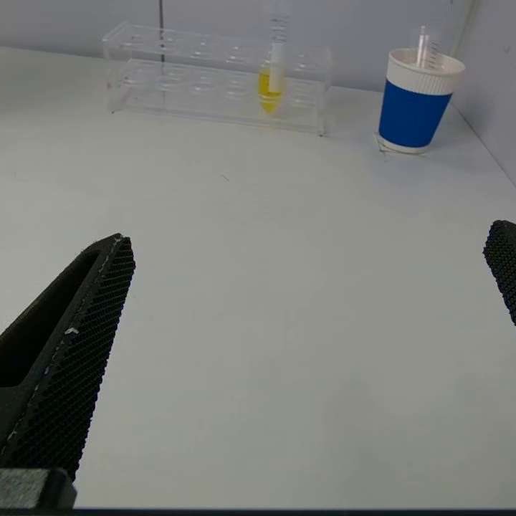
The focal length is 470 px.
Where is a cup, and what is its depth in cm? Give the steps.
Pixel: (421, 87)
Endpoints: (413, 152), (426, 67)
Size in the image = √((426 - 413)² + (152 - 67)²) = 86 px
Real size ≈ 8.9 cm
Distance from the camera = focal length × real size / size in the image = 470 × 8.9 / 86 = 48.6 cm
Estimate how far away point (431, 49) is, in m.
0.48
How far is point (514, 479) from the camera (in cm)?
22.7
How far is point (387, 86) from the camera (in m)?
0.48
